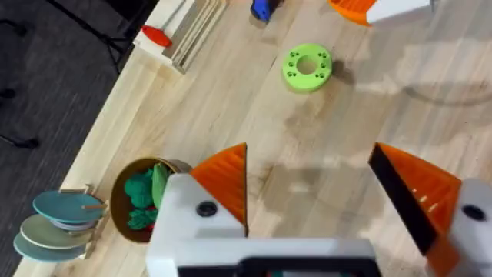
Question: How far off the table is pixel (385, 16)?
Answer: About 243 mm.

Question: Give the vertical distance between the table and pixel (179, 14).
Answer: About 54 mm.

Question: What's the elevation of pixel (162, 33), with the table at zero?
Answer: About 64 mm.

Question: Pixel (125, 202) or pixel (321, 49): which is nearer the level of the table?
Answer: Pixel (321, 49).

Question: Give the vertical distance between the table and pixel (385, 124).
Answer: About 0 mm.

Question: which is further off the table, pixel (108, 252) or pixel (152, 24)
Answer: Pixel (152, 24).

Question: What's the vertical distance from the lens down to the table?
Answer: About 506 mm.

